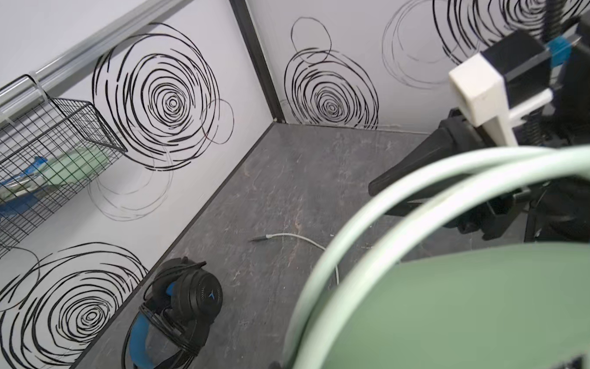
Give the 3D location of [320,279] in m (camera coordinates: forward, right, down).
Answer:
(0.088, 0.008, 0.028)

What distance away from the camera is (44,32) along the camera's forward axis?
0.524m

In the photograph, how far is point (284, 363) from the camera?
82 mm

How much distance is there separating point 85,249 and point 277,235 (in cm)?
42.1

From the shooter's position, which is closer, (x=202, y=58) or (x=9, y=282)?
(x=9, y=282)

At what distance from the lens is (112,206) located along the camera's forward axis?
66.2 centimetres

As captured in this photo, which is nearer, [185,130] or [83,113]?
[83,113]

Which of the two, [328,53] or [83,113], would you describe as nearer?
[83,113]

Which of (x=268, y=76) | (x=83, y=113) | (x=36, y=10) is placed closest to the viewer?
(x=36, y=10)

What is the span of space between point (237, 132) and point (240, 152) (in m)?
0.059

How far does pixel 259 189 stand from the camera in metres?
0.794

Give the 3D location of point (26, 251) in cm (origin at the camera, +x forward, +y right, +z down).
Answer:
(54.7, -51.7, 12.1)

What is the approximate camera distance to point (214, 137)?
0.861m

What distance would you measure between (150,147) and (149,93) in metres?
0.117

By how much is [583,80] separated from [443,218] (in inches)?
9.44

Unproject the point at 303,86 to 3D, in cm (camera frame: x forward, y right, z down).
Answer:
(93.3, 2.6, -27.9)

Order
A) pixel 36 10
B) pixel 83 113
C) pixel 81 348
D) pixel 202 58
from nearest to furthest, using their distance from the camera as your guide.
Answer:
1. pixel 36 10
2. pixel 83 113
3. pixel 81 348
4. pixel 202 58

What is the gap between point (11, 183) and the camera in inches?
14.98

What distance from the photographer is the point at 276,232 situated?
671 mm

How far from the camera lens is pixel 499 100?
18.7 cm

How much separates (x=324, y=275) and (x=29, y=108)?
2.066 feet

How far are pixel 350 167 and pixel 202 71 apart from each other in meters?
0.461

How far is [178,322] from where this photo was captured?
514 mm
